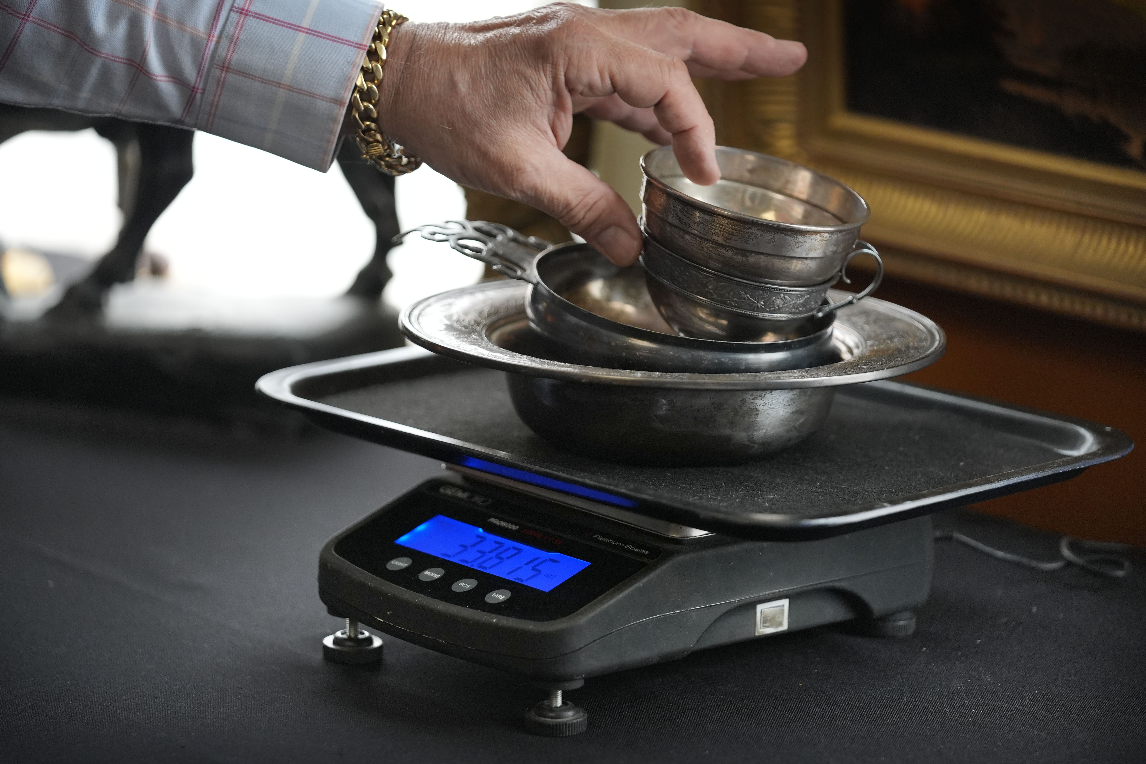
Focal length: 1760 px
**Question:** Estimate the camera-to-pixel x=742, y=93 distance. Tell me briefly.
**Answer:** Somewhere near 99.7 cm.

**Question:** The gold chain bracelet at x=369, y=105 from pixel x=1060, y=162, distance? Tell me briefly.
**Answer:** About 35.8 cm.

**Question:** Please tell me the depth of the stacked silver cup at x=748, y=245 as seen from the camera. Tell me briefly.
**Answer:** Roughly 67.1 cm from the viewpoint.

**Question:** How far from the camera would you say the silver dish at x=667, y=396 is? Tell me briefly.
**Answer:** Close to 66.8 cm.

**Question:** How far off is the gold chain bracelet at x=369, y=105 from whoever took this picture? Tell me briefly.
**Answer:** Its depth is about 72.3 cm.

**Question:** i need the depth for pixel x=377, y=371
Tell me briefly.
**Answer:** I'd say 83.4 cm.

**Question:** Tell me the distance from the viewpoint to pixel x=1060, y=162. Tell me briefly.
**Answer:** 87.1 cm, roughly.

